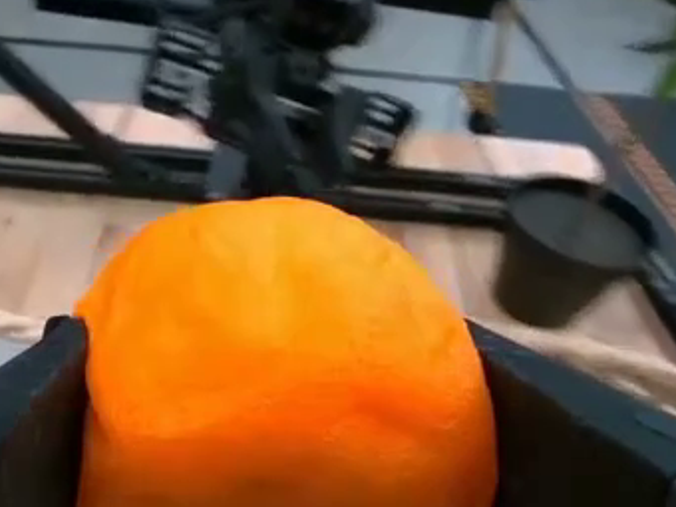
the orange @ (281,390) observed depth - 8.0cm
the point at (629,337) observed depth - 61.6cm
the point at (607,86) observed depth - 300.8cm
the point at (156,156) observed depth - 66.2cm
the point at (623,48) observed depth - 334.0cm
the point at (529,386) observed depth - 8.8cm
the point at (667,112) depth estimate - 293.2cm
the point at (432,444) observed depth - 8.5cm
